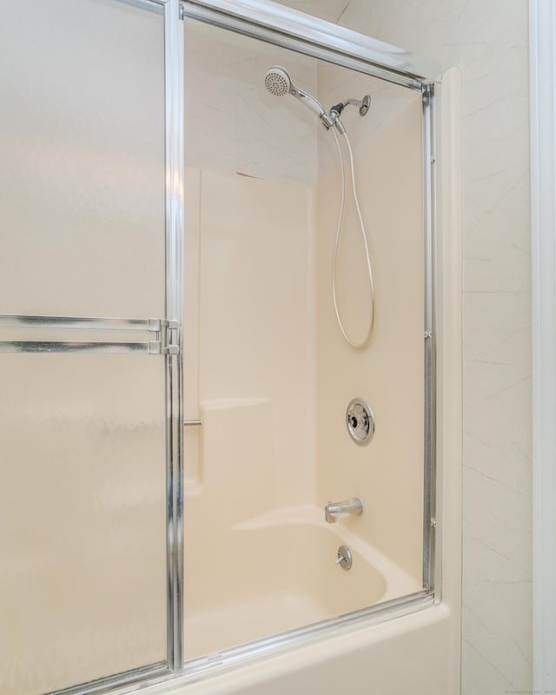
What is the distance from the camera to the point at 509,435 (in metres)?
0.95

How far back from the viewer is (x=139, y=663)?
791mm

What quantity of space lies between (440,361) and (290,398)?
0.81m

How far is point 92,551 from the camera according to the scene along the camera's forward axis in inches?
30.4

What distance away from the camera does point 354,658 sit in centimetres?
92

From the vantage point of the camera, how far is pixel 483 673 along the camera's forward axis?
3.27 ft

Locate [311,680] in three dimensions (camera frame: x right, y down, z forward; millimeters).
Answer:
(72, 716, 871)

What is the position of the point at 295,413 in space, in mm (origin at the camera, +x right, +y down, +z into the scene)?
(78, 288, 1776)

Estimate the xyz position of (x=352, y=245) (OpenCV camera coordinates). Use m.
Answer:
(0.28, -0.38, 1.51)

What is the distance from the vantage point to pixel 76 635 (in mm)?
755

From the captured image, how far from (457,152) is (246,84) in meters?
1.06

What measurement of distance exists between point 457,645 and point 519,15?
5.03 ft

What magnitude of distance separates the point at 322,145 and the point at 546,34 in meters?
1.02

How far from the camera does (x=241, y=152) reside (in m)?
1.69

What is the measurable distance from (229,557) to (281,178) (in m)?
1.57

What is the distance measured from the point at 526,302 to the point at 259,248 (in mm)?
1068

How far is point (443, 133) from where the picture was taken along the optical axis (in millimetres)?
1066

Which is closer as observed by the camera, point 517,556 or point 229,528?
point 517,556

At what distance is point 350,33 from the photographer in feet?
3.27

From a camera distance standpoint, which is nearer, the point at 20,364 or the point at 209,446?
the point at 20,364

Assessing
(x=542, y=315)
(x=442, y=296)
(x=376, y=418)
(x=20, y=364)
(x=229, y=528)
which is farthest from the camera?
(x=229, y=528)

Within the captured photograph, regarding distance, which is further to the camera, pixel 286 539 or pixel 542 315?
pixel 286 539

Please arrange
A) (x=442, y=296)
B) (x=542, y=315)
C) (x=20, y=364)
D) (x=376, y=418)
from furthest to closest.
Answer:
(x=376, y=418) → (x=442, y=296) → (x=542, y=315) → (x=20, y=364)
